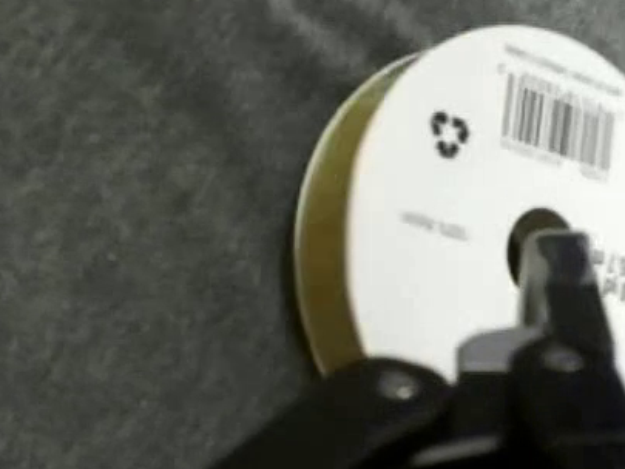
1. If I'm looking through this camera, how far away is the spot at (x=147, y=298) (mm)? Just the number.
227
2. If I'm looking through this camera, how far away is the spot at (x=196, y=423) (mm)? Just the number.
228
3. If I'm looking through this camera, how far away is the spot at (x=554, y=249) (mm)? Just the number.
159
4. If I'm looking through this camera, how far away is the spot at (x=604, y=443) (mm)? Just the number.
102
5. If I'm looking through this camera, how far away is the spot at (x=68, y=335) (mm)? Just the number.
220
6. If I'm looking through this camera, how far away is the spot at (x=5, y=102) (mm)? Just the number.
218
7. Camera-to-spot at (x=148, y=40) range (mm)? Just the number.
231
